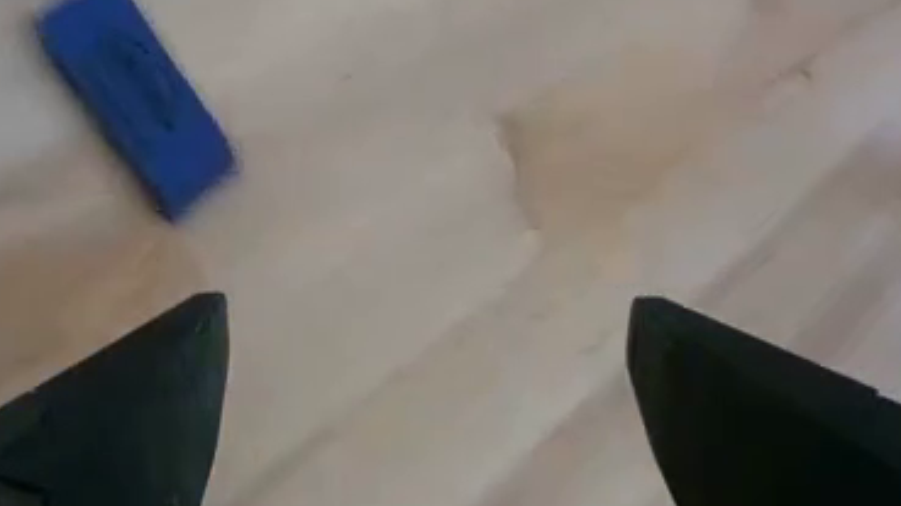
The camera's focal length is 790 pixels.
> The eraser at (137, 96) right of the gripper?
no
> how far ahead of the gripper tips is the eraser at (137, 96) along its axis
5.9 centimeters
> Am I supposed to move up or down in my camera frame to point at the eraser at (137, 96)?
up
